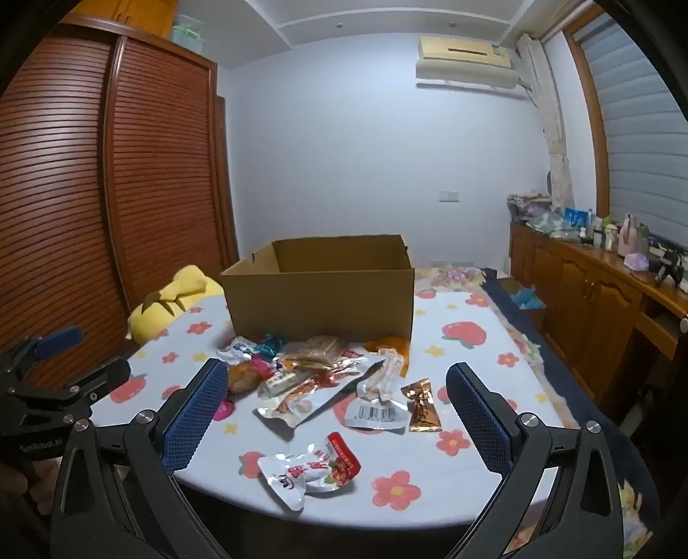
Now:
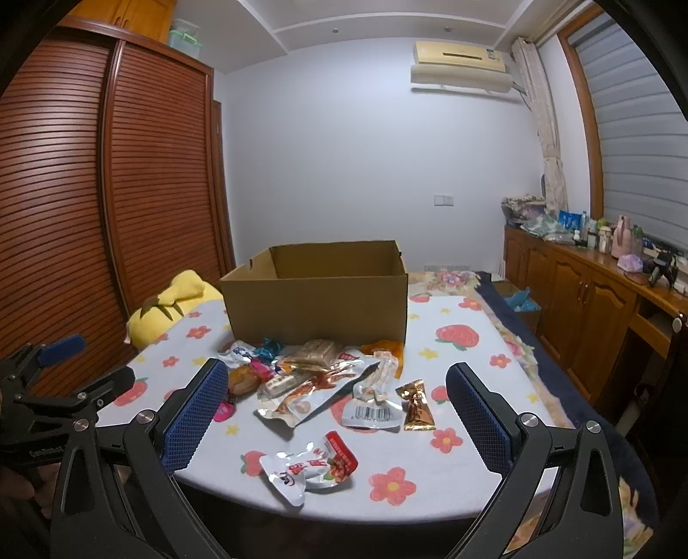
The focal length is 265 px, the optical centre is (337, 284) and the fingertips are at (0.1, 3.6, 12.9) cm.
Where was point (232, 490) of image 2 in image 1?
[230, 493]
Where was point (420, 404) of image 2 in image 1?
[426, 404]
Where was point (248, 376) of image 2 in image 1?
[248, 373]
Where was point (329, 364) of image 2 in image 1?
[332, 361]
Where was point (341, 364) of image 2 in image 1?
[344, 362]
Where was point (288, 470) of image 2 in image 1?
[287, 472]
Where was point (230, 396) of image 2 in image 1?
[229, 394]
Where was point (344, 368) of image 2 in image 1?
[348, 366]
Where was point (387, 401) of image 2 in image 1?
[392, 401]
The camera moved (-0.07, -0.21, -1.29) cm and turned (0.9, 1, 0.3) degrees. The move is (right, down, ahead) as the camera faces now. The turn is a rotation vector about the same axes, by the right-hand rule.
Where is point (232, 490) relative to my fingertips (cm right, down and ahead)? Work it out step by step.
In image 1: (230, 493)
Lens distortion: too large to triangulate
Depth ≈ 18.6 cm
Right of the camera ≈ -10.3 cm
Down from the camera ≈ 20.2 cm
Offset = (right, down, depth) − fingertips = (-10.3, 20.2, 18.6) − (0.1, 3.6, 12.9) = (-10.4, 16.6, 5.7) cm
Between the fingers? no
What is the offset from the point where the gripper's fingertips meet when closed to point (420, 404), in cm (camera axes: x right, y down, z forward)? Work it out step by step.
In image 1: (426, 404)
Lens distortion: too large to triangulate
Depth ≈ 26.9 cm
Right of the camera ≈ 9.4 cm
Down from the camera ≈ 13.6 cm
Offset = (right, down, depth) − fingertips = (9.4, 13.6, 26.9) − (0.1, 3.6, 12.9) = (9.3, 10.0, 14.0) cm
Between the fingers? no
